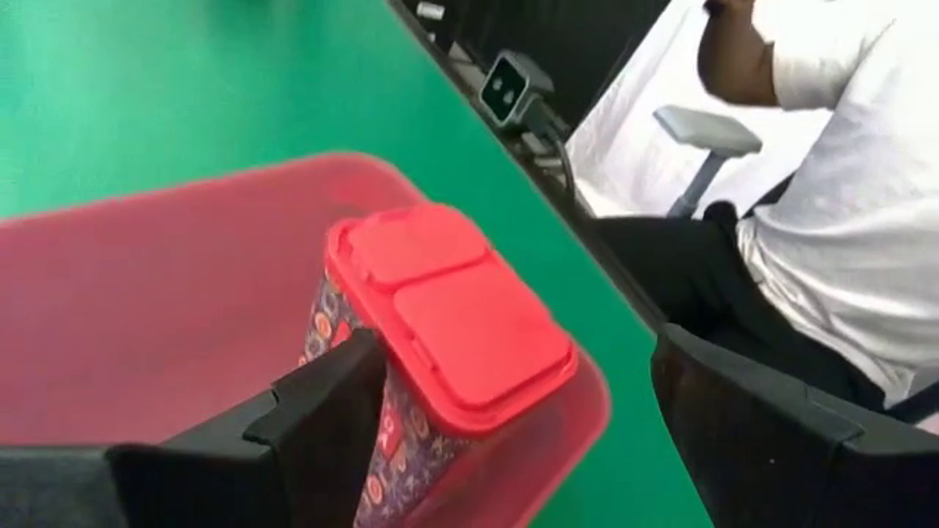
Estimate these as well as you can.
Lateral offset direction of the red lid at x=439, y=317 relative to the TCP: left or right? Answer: left
